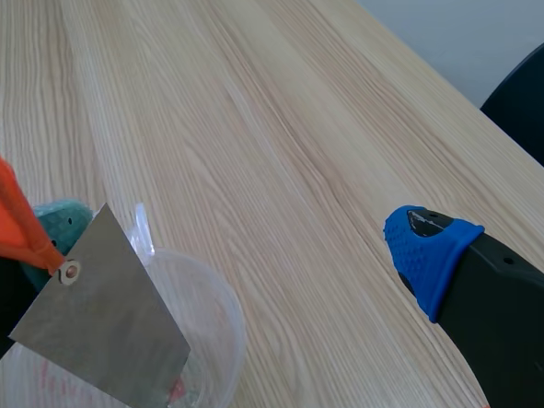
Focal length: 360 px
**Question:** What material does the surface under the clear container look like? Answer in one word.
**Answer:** Wood

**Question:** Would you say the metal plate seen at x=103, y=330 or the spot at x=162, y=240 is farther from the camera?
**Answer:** the spot at x=162, y=240

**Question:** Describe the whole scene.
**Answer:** A light wood-grain table fills most of the view, with a clear plastic container at the lower left and a flat grey metal plate in front of it. An orange part and a teal part are next to the plate on the left, and a black gripper finger with a blue textured tip reaches in from the right. A pale grey surface and a dark object are in the upper right corner.

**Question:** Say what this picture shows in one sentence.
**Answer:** A robot gripper's view of a wood-grain table, with a grey metal plate in front of a clear round container on the left and a blue-tipped black finger on the right.

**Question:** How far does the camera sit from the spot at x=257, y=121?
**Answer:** roughly 376 mm

